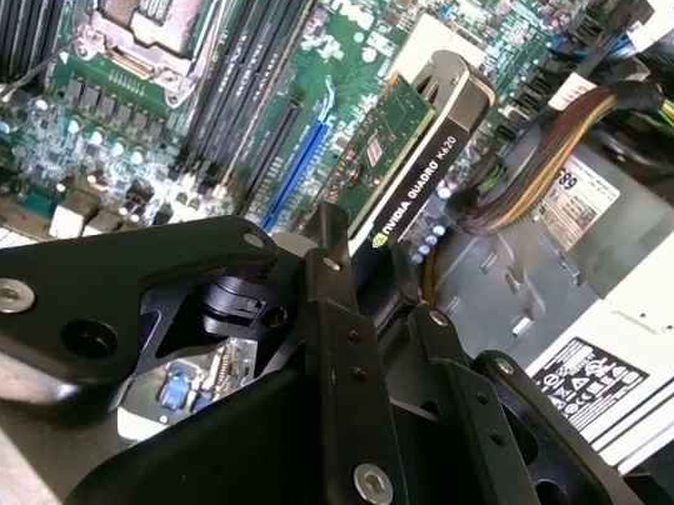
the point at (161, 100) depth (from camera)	12 inches
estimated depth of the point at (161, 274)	3 inches
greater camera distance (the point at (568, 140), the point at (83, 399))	the point at (568, 140)
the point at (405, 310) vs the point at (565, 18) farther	the point at (565, 18)
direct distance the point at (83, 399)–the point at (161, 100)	11 inches
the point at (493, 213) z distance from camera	10 inches
